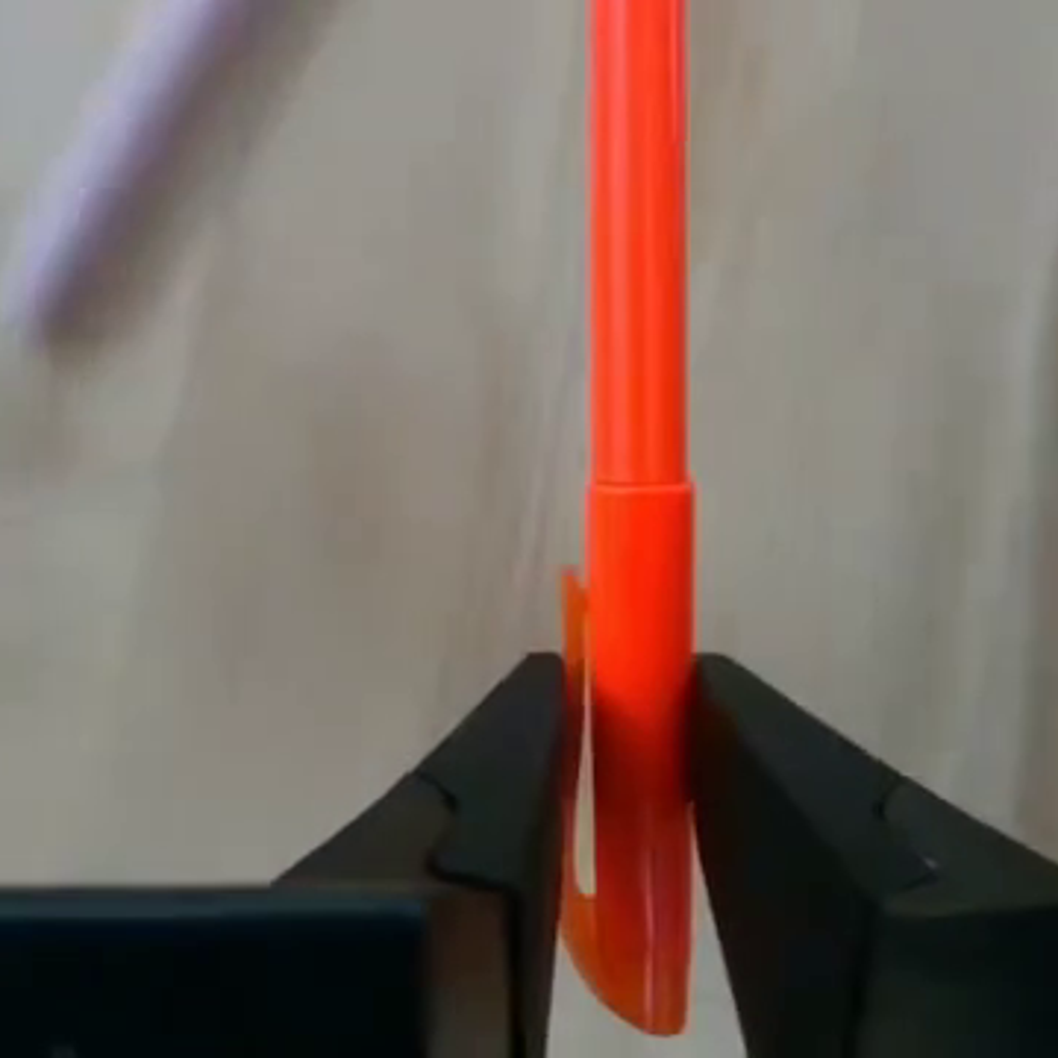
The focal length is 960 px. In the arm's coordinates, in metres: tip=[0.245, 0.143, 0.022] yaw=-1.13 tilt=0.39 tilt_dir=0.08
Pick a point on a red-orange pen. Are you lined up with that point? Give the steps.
Red-orange pen: at (624, 924)
Where the gripper would land: (643, 703)
Gap right in the image ~ -0.004 m
Gap up in the image ~ -0.020 m
Image right, in the arm's axes = (cos(yaw), sin(yaw)) = (cos(-1.13), sin(-1.13)) = (0.427, -0.904)
Image up, in the arm's axes = (-sin(yaw), cos(yaw)) = (0.904, 0.427)
Move = gap right * image right + gap up * image up = -0.004 * (0.427, -0.904) + (-0.020) * (0.904, 0.427) = (-0.020, -0.005) m
Goal = tip + move = (0.245, 0.143) + (-0.020, -0.005) = (0.225, 0.138) m
Distance to move = sqrt((-0.020)**2 + (-0.005)**2) = 0.021 m
Lined up (within 0.02 m)? 0.021 >= 0.02, so no
